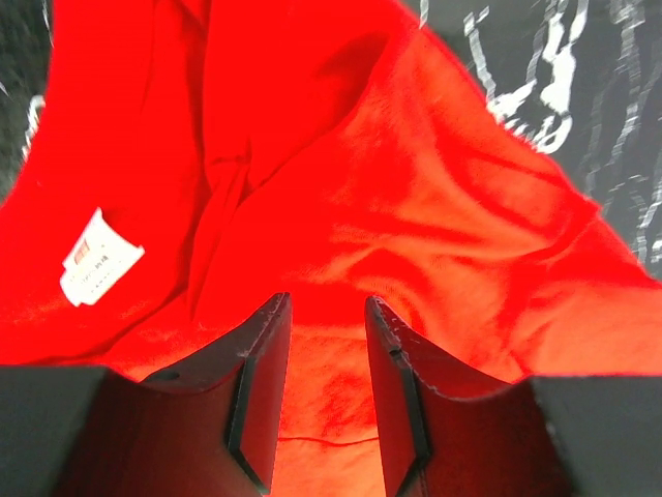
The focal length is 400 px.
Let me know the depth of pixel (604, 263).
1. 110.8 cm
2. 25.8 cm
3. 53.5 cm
2
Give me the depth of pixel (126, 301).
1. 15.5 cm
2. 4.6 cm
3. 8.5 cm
1
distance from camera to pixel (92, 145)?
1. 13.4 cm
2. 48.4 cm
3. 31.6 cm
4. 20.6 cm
1
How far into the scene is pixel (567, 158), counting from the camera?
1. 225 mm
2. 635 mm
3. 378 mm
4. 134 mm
1
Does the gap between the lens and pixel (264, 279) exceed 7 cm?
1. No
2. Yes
2
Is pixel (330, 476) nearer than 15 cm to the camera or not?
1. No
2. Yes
1
